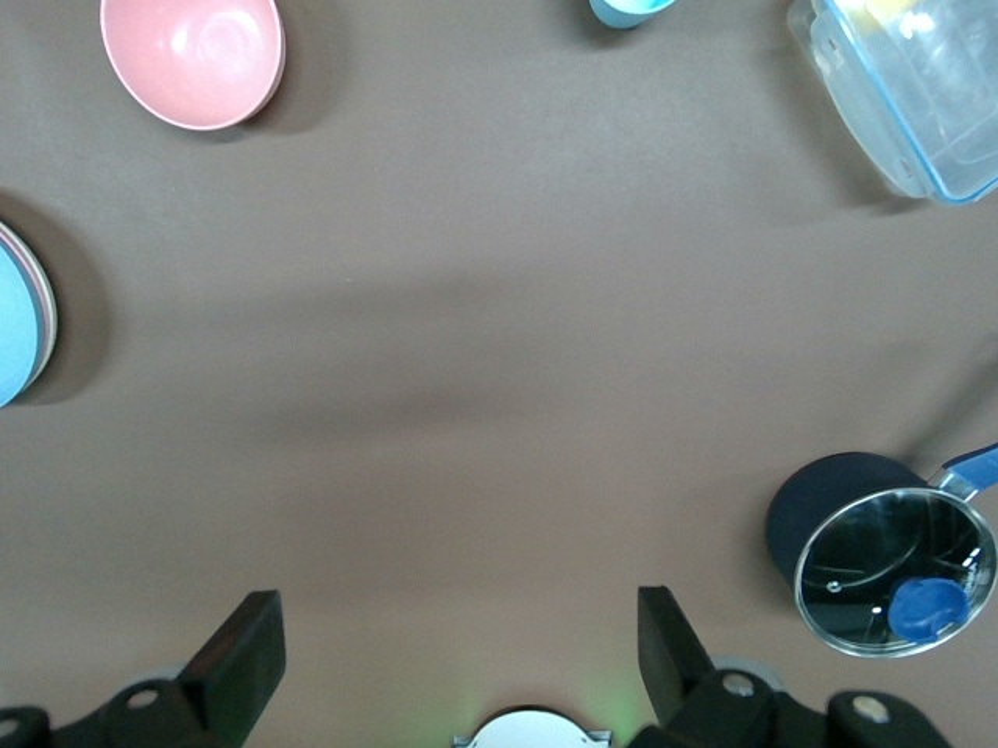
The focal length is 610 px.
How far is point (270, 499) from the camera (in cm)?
60.9
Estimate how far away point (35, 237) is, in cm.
54.2
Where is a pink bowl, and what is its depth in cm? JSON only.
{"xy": [198, 61], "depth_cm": 48.7}
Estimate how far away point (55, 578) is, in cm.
64.2
